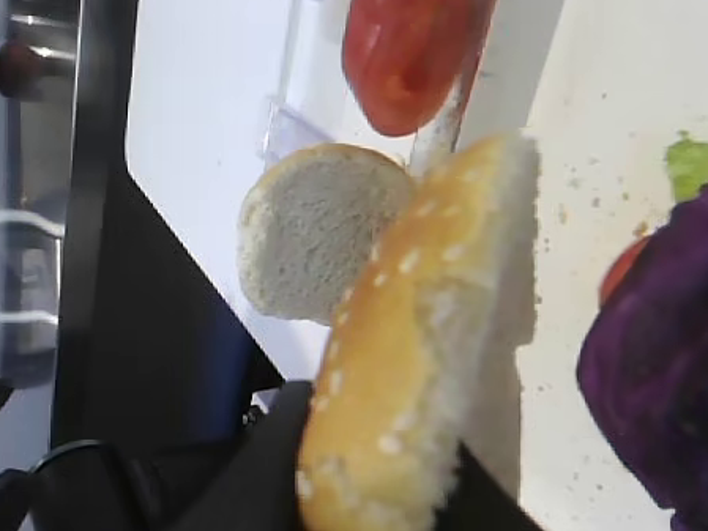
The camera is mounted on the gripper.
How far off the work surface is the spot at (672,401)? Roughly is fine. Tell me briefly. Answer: It's 0.05 m up.
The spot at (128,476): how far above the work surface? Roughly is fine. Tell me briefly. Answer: Its height is 0.08 m.
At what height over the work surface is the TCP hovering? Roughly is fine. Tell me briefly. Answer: The drop is 0.15 m.
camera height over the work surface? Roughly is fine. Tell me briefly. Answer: It's 0.22 m up.
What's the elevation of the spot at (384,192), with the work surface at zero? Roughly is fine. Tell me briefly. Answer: Its height is 0.03 m.
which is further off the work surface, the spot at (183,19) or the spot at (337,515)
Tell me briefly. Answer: It's the spot at (337,515).
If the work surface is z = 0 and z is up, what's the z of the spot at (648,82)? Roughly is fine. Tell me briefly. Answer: It's 0.00 m up.
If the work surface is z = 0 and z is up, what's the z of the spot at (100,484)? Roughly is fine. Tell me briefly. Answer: Its height is 0.09 m.
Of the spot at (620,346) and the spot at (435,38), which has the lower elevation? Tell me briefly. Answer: It's the spot at (435,38).
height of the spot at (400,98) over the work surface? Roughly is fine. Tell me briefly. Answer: Its height is 0.04 m.
